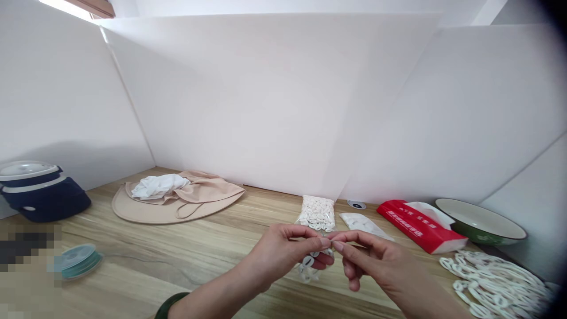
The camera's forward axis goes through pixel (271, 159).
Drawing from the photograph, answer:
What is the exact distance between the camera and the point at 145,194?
0.412 m

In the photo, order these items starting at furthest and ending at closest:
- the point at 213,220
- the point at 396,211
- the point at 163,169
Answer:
the point at 163,169 > the point at 396,211 > the point at 213,220

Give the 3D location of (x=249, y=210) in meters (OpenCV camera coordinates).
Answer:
(-0.068, 0.206, 0.425)

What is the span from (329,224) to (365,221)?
10.9 cm

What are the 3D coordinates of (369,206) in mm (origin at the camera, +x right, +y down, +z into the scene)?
(344, 219, 486)

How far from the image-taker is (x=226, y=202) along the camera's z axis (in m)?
0.430

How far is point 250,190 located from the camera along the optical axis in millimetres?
532

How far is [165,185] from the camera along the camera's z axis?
1.434 feet

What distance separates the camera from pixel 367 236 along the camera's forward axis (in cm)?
19.2

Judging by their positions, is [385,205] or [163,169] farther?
[163,169]

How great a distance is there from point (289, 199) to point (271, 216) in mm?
112

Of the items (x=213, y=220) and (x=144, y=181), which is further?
(x=144, y=181)

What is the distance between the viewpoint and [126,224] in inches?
13.48

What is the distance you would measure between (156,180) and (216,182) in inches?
6.99

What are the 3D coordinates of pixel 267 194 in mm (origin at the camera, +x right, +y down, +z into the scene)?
(-15, 172, 512)

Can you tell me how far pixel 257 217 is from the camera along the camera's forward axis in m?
0.395

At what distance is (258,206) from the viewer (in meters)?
0.442

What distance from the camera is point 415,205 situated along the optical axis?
39.3 cm

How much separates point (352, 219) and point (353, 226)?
0.022m

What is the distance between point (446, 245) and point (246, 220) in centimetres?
46.9

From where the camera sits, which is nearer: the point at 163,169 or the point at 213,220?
the point at 213,220

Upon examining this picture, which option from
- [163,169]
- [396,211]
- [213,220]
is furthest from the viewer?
[163,169]

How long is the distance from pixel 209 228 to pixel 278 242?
258mm
